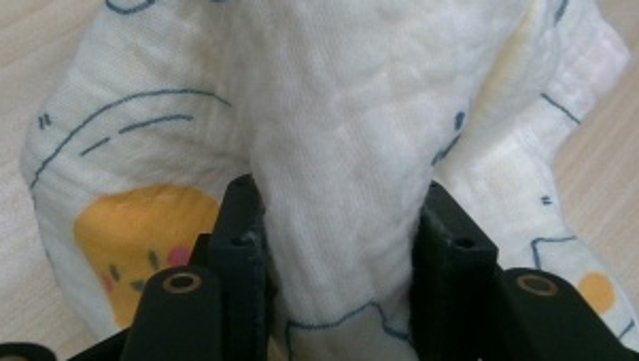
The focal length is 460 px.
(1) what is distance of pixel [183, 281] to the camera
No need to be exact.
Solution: 7 cm
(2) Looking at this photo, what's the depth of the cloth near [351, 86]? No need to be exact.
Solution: 8 cm
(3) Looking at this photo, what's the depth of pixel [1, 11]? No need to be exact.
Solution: 13 cm
